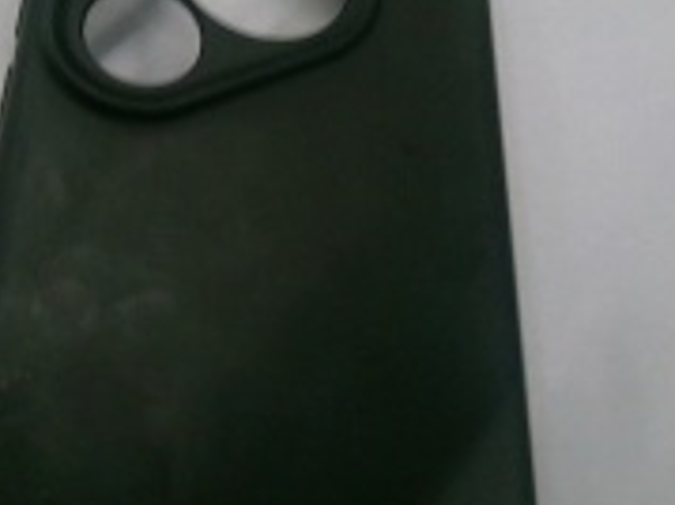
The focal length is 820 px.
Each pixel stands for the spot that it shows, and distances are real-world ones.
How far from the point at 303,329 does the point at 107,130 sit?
0.128 ft

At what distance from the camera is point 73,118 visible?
111 millimetres

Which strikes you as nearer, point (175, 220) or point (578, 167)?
point (175, 220)

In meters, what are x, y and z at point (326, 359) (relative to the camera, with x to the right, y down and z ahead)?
(-0.002, 0.014, 0.111)

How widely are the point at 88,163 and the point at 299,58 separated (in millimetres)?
37

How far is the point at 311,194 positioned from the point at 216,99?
20mm

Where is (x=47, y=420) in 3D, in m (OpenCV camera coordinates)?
(-0.035, 0.020, 0.097)

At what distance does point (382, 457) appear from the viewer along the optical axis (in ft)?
0.358

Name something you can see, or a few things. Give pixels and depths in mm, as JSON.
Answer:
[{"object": "black phone case", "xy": [239, 371], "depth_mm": 107}]

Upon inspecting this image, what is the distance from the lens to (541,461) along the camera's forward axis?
0.419ft

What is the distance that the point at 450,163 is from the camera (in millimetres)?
129

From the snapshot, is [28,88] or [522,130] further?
[522,130]

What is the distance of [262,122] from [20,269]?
0.041 metres

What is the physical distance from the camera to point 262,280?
0.112m

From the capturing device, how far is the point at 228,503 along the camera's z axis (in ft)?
0.330

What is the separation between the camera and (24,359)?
0.322ft

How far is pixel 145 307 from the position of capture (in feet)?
0.345
